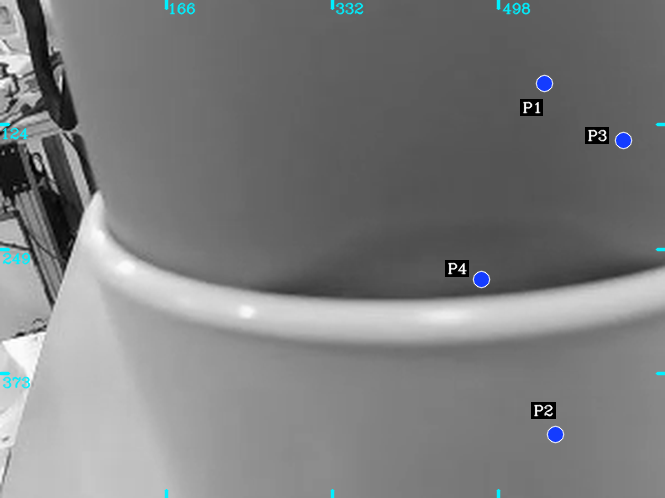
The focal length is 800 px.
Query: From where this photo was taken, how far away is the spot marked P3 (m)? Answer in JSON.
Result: {"result_m": 0.056}
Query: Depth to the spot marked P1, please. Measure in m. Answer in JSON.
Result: {"result_m": 0.054}
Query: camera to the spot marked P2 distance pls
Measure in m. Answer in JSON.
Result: {"result_m": 0.063}
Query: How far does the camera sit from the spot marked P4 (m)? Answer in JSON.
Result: {"result_m": 0.061}
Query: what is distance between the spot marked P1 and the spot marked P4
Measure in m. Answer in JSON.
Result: {"result_m": 0.016}
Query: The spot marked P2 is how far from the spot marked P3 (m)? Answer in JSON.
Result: {"result_m": 0.025}
